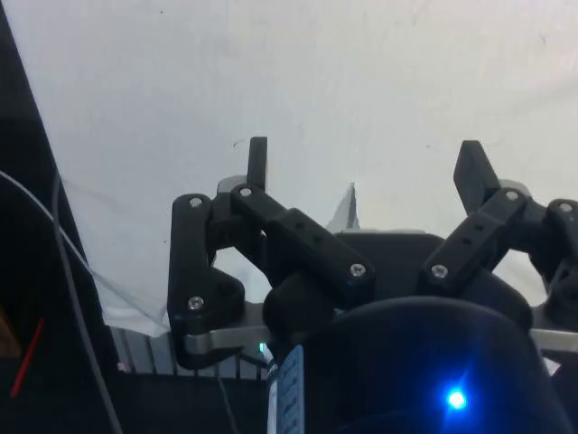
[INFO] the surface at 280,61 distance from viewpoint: 23 inches.
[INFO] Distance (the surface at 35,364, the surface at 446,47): 37 inches.
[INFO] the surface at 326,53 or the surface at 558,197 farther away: The surface at 558,197.
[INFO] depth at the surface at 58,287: 43 inches.
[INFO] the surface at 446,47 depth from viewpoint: 22 inches.
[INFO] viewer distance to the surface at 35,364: 43 inches.
